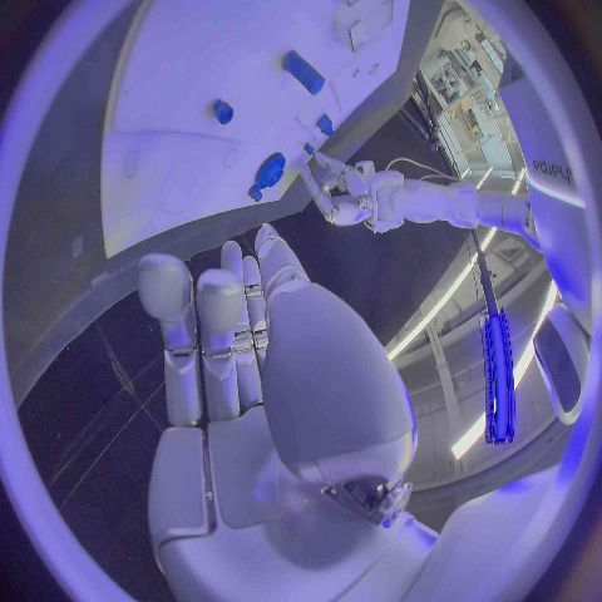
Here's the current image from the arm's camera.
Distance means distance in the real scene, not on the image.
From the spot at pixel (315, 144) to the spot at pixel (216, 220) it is twenty-four centimetres.
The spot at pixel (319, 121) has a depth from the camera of twenty-two centimetres.
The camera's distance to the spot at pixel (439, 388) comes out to one hundred eighty centimetres.
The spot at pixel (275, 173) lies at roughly twenty-six centimetres from the camera.
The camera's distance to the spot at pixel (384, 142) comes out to fifty-six centimetres.
